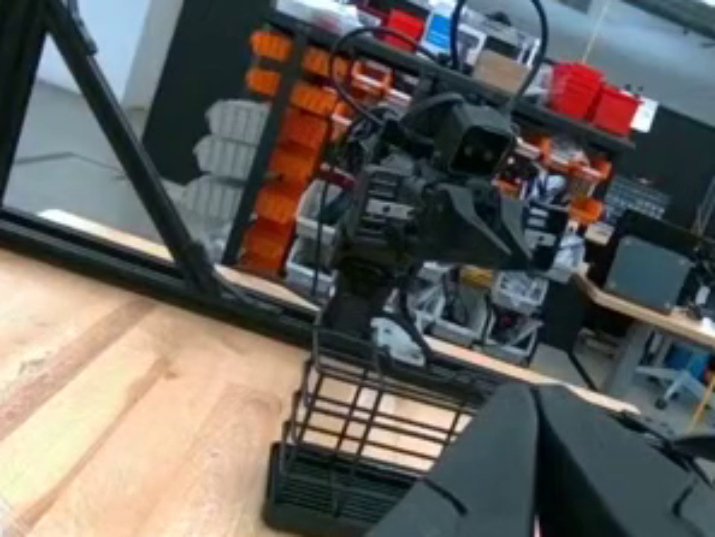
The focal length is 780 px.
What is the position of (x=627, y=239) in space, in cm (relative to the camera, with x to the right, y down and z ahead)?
(84.6, -9.0, 233.6)

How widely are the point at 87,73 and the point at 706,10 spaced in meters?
4.681

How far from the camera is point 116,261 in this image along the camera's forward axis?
782 millimetres

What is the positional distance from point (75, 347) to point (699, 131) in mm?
4616

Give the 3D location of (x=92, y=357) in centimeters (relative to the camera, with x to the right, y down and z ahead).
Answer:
(-19.4, 6.7, 60.5)

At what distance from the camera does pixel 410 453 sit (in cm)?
57.2

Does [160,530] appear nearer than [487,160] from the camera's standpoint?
Yes

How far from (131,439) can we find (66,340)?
0.469 feet

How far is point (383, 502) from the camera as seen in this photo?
19.42 inches

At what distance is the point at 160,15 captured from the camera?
16.839 ft

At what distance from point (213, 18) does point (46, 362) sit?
12.635 feet

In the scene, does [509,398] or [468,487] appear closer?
[468,487]

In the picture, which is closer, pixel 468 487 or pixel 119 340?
pixel 468 487

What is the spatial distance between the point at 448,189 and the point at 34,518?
13.43 inches

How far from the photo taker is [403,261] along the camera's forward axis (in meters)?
0.597

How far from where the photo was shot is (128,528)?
0.421 meters

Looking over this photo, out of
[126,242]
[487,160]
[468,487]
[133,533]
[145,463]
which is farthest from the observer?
[126,242]

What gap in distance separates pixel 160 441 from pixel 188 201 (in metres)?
2.514

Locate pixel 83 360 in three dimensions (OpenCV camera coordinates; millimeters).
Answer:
(-198, 68, 597)

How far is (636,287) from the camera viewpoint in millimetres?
2365

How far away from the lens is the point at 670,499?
66 mm

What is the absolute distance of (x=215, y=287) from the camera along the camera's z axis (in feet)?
2.505

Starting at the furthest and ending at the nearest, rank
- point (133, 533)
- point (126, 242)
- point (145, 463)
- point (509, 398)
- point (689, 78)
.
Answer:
point (689, 78) > point (126, 242) > point (145, 463) > point (133, 533) > point (509, 398)
